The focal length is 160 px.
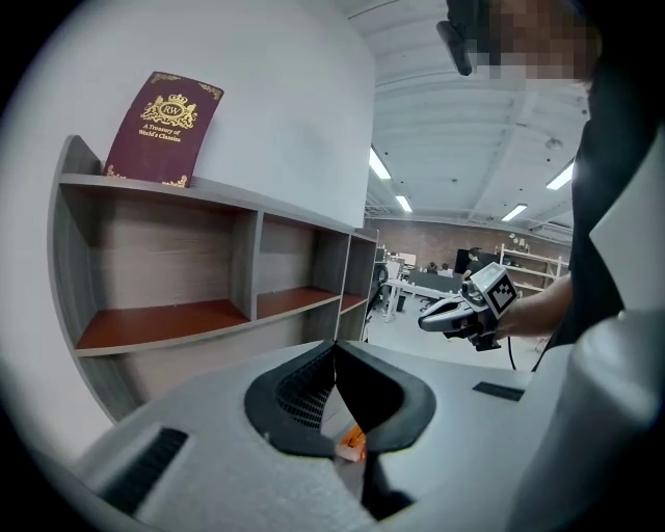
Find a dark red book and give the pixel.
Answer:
[167,129]

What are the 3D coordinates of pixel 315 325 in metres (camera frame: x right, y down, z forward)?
(-0.064, 0.248, 0.593)

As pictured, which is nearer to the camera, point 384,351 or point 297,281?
point 384,351

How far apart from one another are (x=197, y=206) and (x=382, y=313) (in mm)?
3356

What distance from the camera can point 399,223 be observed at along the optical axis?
4900 millimetres

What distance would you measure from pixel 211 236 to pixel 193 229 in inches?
1.64

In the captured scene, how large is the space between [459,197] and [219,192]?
4.665m

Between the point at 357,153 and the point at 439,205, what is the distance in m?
4.473

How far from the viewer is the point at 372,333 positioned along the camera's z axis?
2.260 m

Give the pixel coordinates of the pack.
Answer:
[352, 442]

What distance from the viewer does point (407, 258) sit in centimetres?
474.2

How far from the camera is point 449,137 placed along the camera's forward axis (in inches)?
59.30

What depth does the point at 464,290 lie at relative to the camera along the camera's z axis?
0.870 feet

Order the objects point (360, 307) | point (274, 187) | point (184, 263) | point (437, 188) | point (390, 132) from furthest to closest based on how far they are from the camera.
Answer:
1. point (437, 188)
2. point (390, 132)
3. point (360, 307)
4. point (274, 187)
5. point (184, 263)

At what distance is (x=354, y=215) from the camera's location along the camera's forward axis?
2.489 ft

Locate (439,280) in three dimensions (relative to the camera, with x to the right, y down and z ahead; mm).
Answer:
(1717, 274, 2229)

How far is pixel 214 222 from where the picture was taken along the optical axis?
296mm

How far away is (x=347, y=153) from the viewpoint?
62.8 centimetres

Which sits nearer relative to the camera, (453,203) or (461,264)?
(453,203)
